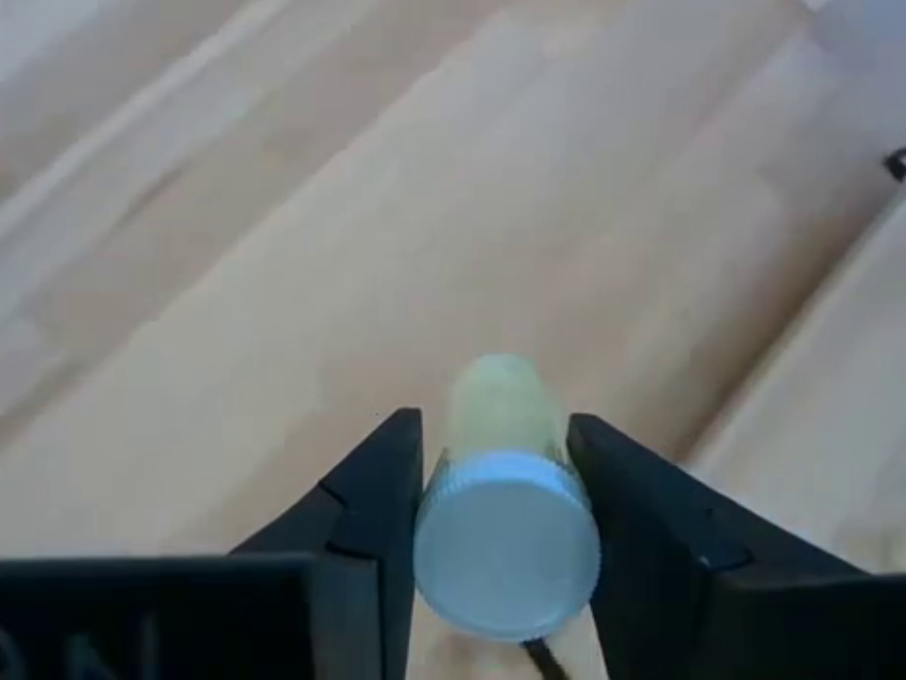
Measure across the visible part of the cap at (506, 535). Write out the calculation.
Real size: about 2.6 cm
Opposite edges: (506, 453), (506, 640)
Size in pixels = 640 - 453 = 187 px
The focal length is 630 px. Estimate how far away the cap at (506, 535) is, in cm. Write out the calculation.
Depth = focal length * real size / size in pixels = 630 * 2.6 / 187 = 8.8 cm
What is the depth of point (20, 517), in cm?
31.8
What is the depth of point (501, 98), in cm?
37.8
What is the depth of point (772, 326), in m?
0.405
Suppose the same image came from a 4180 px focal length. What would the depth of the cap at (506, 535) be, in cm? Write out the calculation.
Depth = focal length * real size / size in pixels = 4180 * 2.6 / 187 = 58.1 cm
